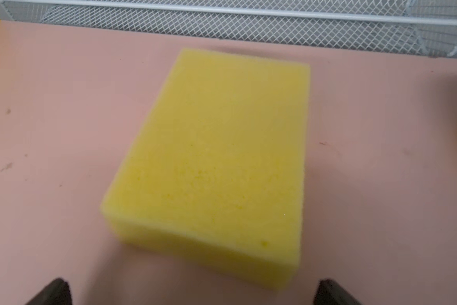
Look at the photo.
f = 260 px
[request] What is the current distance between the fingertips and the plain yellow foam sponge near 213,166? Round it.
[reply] 4 cm in a straight line.
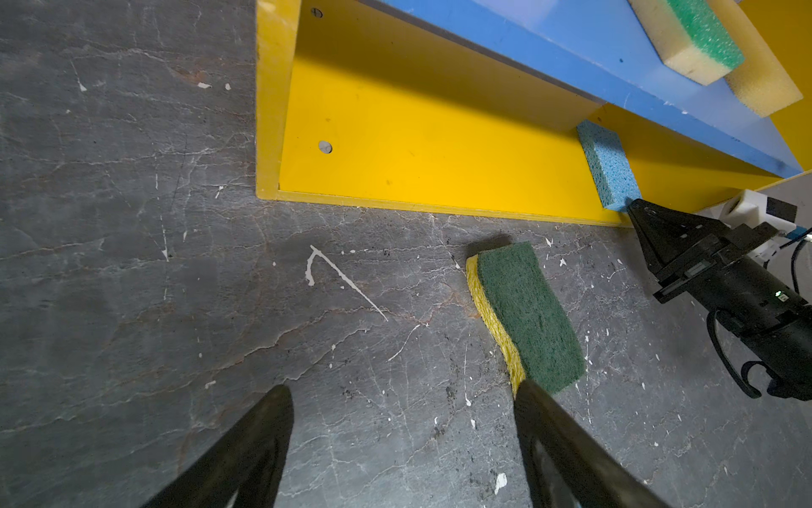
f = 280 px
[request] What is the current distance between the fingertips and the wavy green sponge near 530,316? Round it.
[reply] 16 cm in a straight line.
